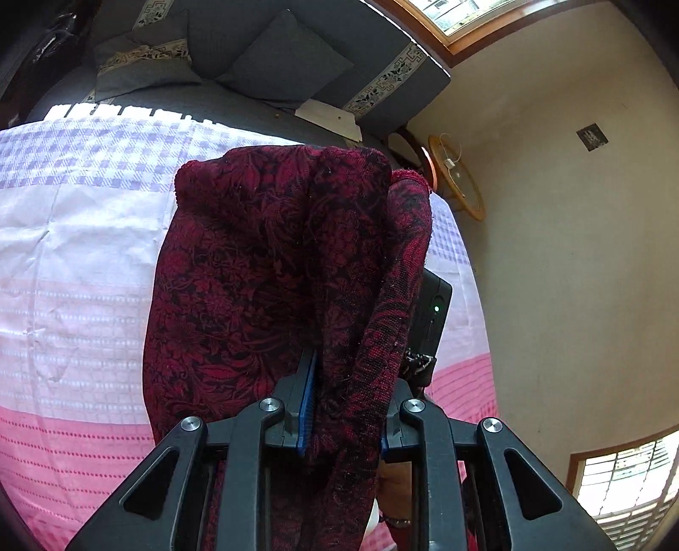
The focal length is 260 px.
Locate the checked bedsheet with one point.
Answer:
(77,221)

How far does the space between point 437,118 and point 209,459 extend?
5.874 ft

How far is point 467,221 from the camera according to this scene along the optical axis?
1.606 metres

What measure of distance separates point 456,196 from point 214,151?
1.151m

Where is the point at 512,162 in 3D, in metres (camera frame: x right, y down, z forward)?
(1.134, -0.824, 1.312)

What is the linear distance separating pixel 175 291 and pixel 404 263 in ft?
0.421

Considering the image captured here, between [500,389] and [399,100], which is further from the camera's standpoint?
[500,389]

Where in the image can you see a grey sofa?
[297,55]

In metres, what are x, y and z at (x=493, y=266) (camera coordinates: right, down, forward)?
(0.983, -0.134, 1.471)

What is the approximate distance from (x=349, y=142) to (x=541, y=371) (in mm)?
1673

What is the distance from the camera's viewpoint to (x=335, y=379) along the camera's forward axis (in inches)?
3.66

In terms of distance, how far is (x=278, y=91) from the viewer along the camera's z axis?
762 mm

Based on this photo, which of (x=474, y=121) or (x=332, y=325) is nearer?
(x=332, y=325)

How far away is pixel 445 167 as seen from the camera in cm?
113.3

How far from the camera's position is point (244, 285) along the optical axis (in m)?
0.136

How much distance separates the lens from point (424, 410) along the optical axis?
2.95 inches

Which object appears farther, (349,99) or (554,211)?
(554,211)

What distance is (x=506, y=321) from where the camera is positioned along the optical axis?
139.2 centimetres

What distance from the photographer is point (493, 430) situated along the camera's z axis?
0.202 ft
